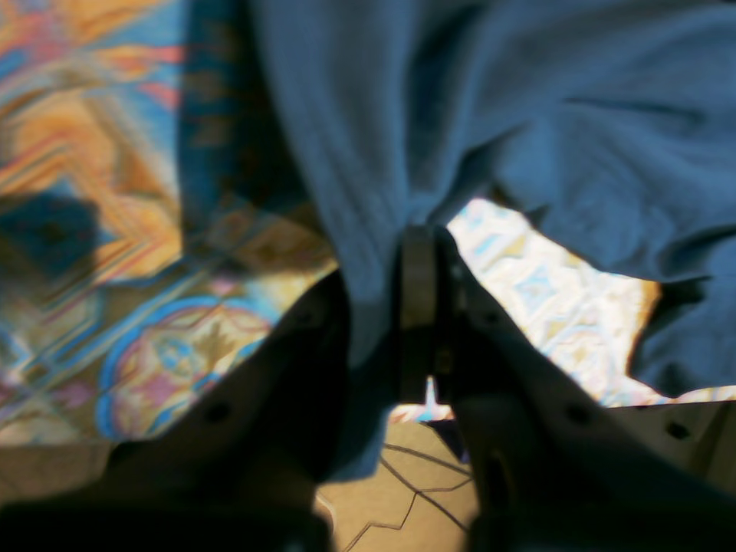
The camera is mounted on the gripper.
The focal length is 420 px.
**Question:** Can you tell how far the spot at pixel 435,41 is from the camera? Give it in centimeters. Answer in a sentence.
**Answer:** The range from the camera to the spot at pixel 435,41 is 17.9cm.

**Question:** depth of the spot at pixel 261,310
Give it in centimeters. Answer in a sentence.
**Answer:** From where the picture was taken, the spot at pixel 261,310 is about 19.9cm away.

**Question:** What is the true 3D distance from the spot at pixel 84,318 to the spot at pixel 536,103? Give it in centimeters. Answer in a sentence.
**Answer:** The straight-line distance between the spot at pixel 84,318 and the spot at pixel 536,103 is 21.7cm.

